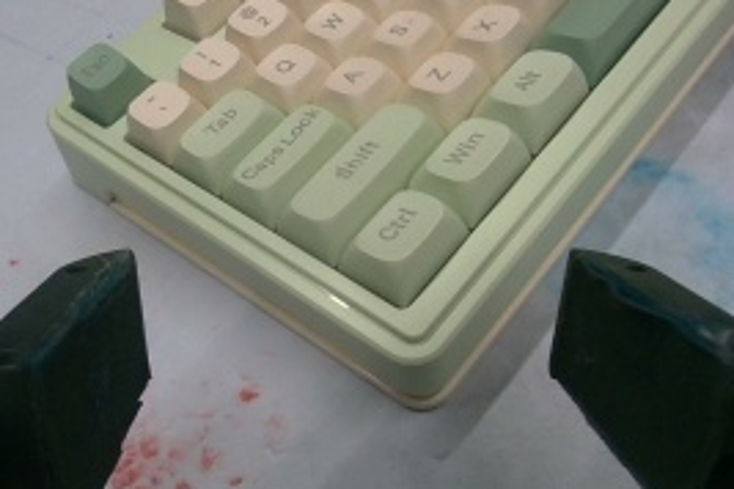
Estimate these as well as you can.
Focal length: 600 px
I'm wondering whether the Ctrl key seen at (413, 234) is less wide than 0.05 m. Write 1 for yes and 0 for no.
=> 1
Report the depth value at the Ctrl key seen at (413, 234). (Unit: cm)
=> 11.8 cm
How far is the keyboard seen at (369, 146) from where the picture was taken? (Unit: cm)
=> 13.2 cm
